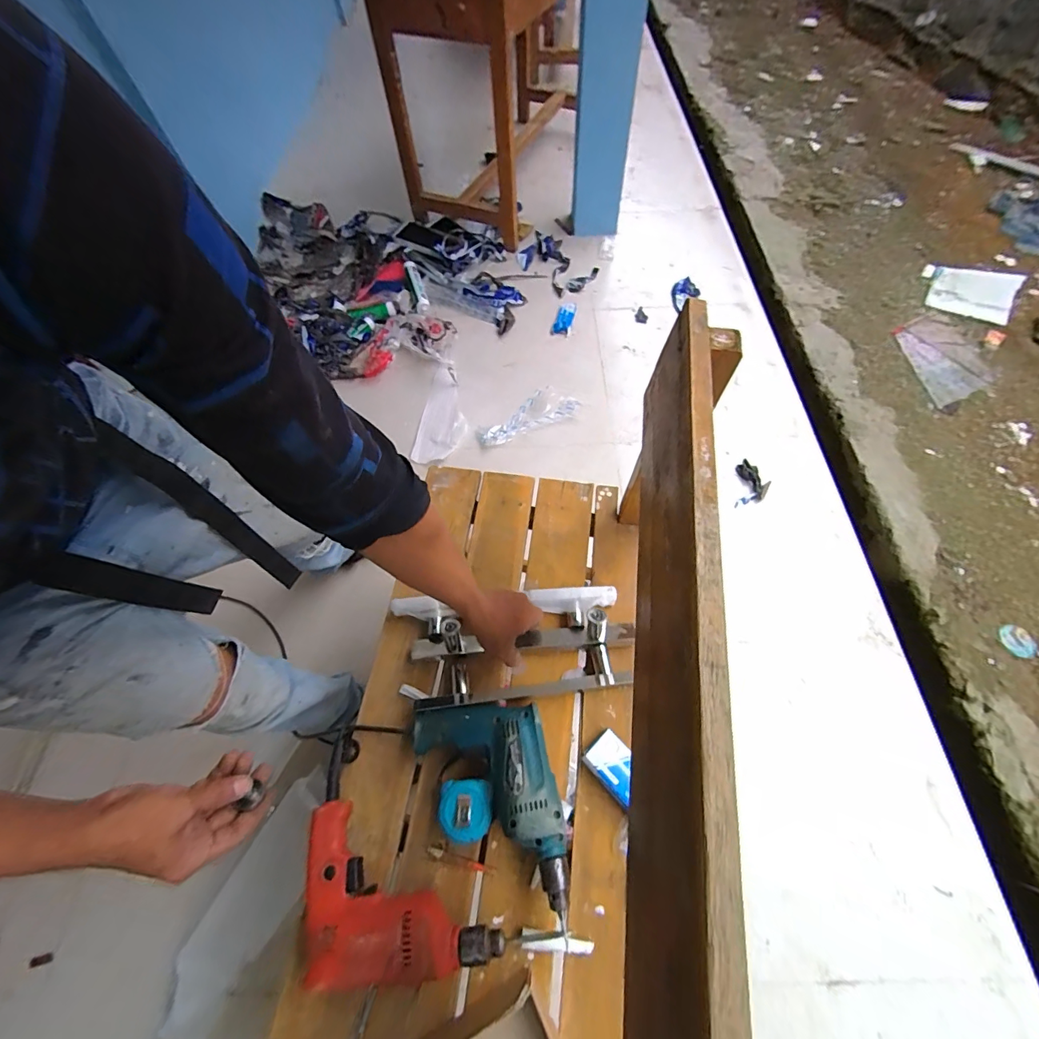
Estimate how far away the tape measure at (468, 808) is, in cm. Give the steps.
Edges: (464, 778), (464, 846)
Real size ≈ 8.5 cm
Size in the image = 846 - 778 = 68 px
Focal length ≈ 450 px
Depth = focal length × real size / size in the image = 450 × 8.5 / 68 = 56.2 cm
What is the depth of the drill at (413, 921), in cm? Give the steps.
Edges: (303, 935), (504, 935)
Real size ≈ 22.6 cm
Size in the image = 504 - 303 = 201 px
Depth = focal length × real size / size in the image = 450 × 22.6 / 201 = 50.6 cm
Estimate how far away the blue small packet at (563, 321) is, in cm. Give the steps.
Edges: (571, 302), (558, 335)
Real size ≈ 12.4 cm
Size in the image = √((571 - 558)² + (335 - 302)²) = 35 px
Depth = focal length × real size / size in the image = 450 × 12.4 / 35 = 159.4 cm
